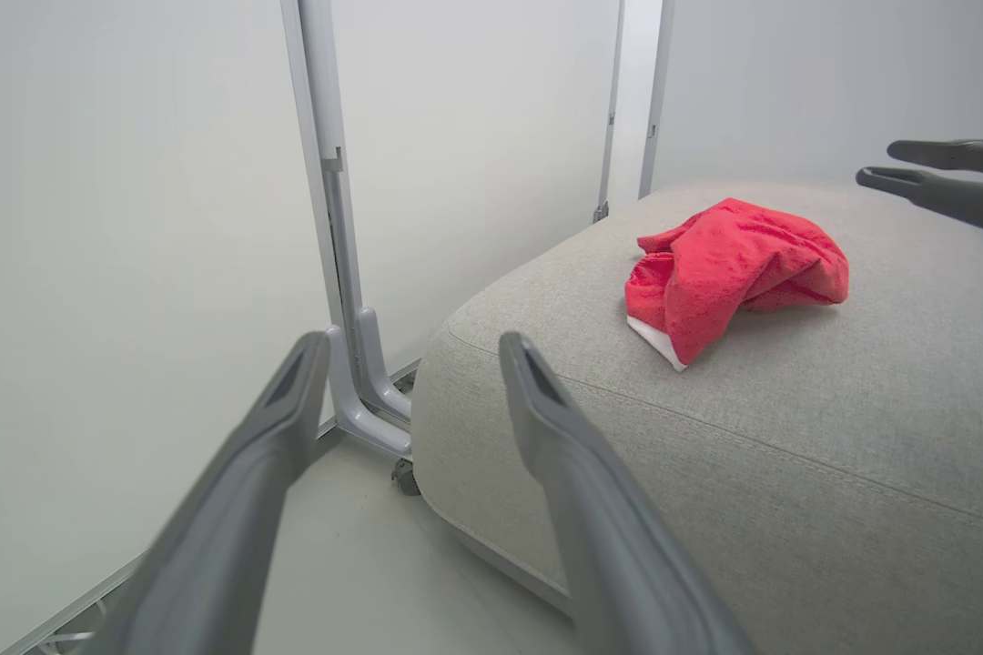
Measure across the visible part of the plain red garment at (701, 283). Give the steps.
True size ≈ 17.1 cm
Opposite edges: (628, 313), (825, 233)
Size in pixels = √((825 - 628)² + (313 - 233)²) = 213 px
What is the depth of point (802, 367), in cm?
31.3
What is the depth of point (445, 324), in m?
0.500
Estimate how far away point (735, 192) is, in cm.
81.9
